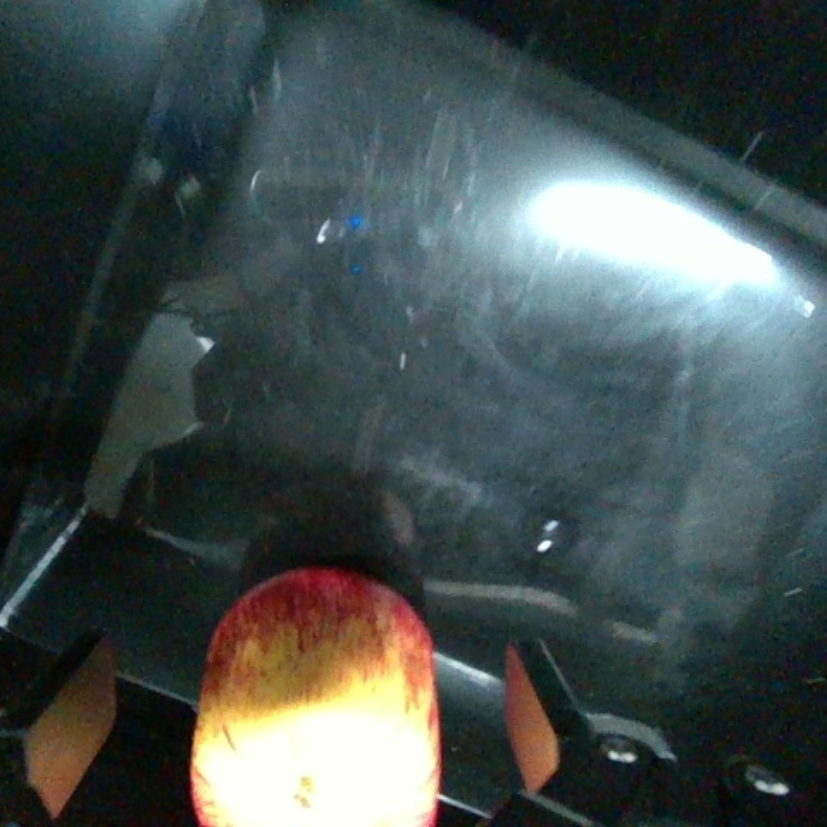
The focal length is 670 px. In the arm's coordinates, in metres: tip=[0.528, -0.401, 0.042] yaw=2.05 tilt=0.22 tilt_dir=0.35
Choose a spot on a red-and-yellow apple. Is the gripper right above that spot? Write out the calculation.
Red-and-yellow apple: pixel (316, 705)
Going straight down, the gripper lands at: (309, 673)
Error right in the picture: about 0.003 m
Error up in the picture: about 0.001 m
Picture right, in the arm's axes = (cos(yaw), sin(yaw)) = (cos(2.05), sin(2.05)) = (-0.461, 0.887)
Picture up, in the arm's axes = (-sin(yaw), cos(yaw)) = (-0.887, -0.461)
Move = error right * picture right + error up * picture up = 0.003 * (-0.461, 0.887) + 0.001 * (-0.887, -0.461) = (-0.002, 0.002) m
New position = tip + move = (0.528, -0.401) + (-0.002, 0.002) = (0.526, -0.399) m
Distance to move = sqrt((-0.002)^2 + 0.002^2) = 0.003 m
Lined up (within 0.02 m)? 0.003 < 0.02, so yes
